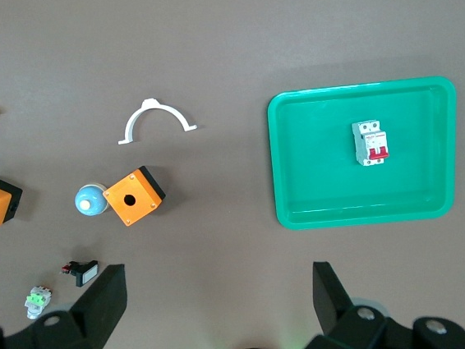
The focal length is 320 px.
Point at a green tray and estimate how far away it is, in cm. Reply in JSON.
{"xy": [304, 168], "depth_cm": 61.3}
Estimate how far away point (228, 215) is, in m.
0.64
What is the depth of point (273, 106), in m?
0.56
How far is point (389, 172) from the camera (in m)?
0.61
